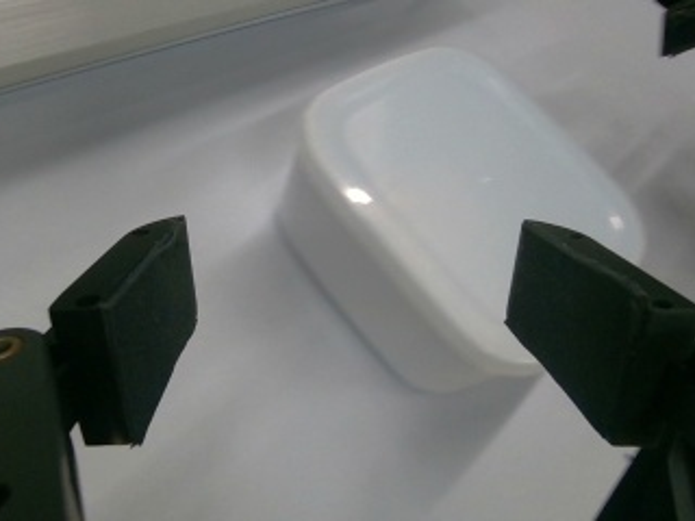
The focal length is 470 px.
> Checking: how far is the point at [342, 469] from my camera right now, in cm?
17.6 cm.
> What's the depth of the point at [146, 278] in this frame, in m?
0.077 m.
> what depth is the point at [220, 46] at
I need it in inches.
10.0 in.
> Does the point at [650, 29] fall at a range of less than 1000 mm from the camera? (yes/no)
Yes.
